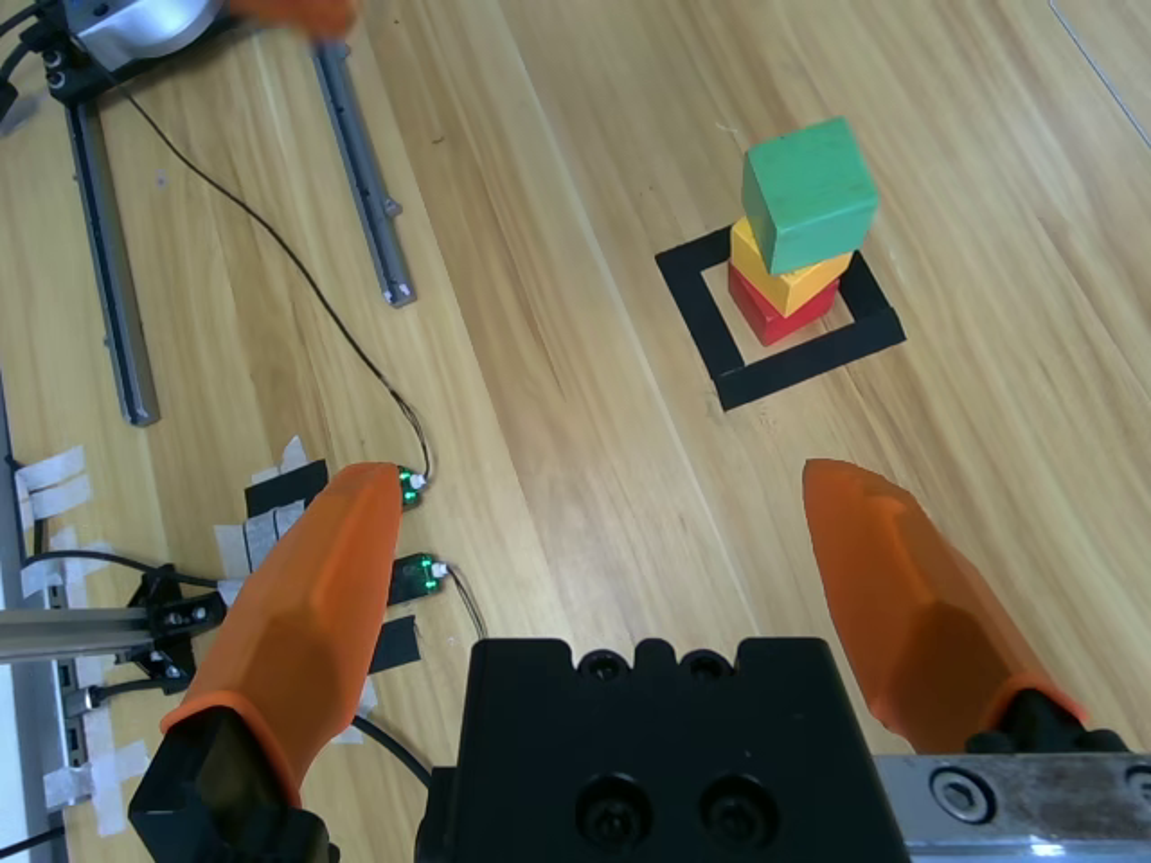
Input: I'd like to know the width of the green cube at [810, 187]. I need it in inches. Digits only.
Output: 1.9
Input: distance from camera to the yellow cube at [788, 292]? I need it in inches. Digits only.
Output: 12.4
